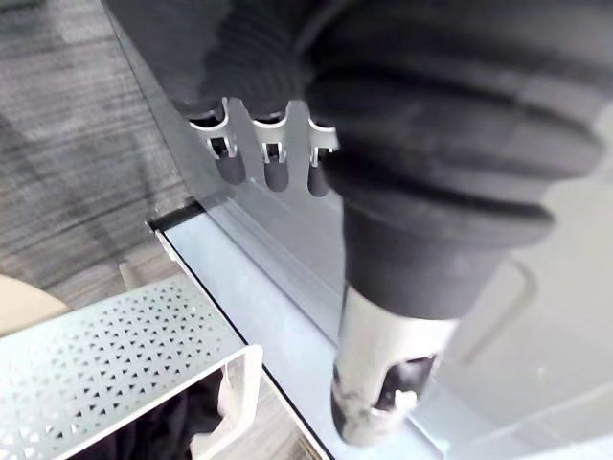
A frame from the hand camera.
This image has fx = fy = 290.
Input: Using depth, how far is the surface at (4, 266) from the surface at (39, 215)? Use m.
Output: 0.125 m
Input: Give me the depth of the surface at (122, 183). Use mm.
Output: 633 mm
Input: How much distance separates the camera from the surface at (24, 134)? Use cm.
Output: 48.7 cm
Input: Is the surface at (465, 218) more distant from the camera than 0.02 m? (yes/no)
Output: yes
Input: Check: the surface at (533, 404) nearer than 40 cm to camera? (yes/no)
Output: yes
